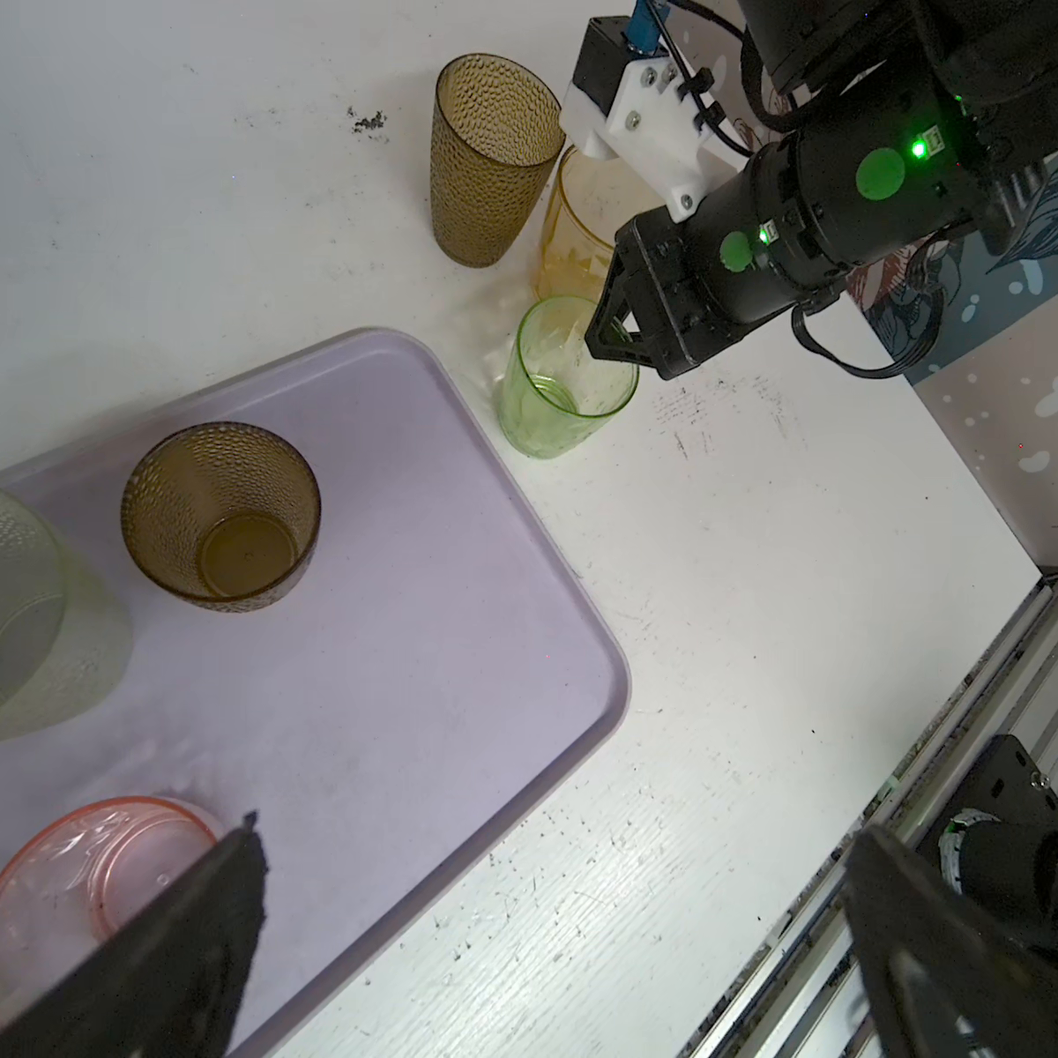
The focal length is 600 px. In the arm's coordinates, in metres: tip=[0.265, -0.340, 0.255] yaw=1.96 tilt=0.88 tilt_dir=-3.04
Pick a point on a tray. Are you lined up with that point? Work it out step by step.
Tray: pixel (409, 588)
Spot straight below the gripper: (394, 794)
Gap right in the image ≈ 0.000 m
Gap up in the image ≈ 0.100 m
Image right, in the arm's axes = (cos(yaw), sin(yaw)) = (cos(1.96), sin(1.96)) = (-0.379, 0.925)
Image up, in the arm's axes = (-sin(yaw), cos(yaw)) = (-0.925, -0.379)
Move = gap right × image right + gap up × image up = 0.000 × (-0.379, 0.925) + 0.100 × (-0.925, -0.379) = (-0.093, -0.038) m
Target = tip + move = (0.265, -0.340) + (-0.093, -0.038) = (0.172, -0.378) m
Length of the move = √((-0.093)² + (-0.038)²) = 0.100 m
Lined up (within 0.02 m)? 0.100 ≥ 0.02, so no
